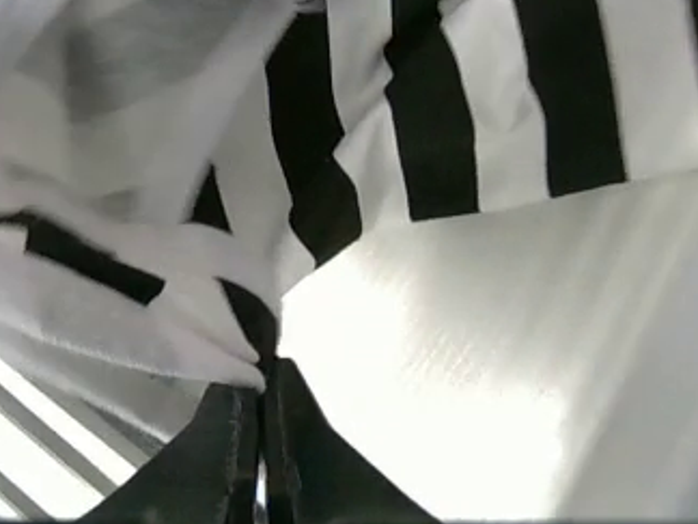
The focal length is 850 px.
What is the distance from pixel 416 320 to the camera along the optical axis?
9.83 inches

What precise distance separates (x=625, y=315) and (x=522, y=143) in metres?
0.05

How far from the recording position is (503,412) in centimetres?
24.3

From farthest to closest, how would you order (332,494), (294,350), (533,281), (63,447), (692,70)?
1. (63,447)
2. (294,350)
3. (533,281)
4. (692,70)
5. (332,494)

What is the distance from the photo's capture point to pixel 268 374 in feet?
0.44

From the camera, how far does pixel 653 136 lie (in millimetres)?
218

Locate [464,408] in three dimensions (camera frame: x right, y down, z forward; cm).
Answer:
(3.3, 4.2, 24.7)

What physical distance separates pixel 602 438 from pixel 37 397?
19.4cm

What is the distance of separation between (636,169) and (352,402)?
105 mm

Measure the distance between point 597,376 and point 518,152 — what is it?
0.07 m

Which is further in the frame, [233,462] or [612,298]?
[612,298]

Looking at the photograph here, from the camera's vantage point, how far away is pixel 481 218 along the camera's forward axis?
240 mm

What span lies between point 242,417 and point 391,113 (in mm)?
126

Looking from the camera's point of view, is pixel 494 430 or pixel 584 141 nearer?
pixel 584 141

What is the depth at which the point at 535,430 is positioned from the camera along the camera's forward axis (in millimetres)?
241

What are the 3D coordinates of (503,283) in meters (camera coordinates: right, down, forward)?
(0.042, 0.006, 0.240)

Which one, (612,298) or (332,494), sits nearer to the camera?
(332,494)

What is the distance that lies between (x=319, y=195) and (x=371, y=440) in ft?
0.27

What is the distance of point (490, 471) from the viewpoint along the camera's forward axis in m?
0.25

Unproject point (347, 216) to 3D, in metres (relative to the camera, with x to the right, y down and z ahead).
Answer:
(-0.001, -0.012, 0.227)

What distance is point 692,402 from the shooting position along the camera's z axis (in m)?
0.23

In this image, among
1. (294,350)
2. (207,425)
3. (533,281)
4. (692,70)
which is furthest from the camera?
(294,350)

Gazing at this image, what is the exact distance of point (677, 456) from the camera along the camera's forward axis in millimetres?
228
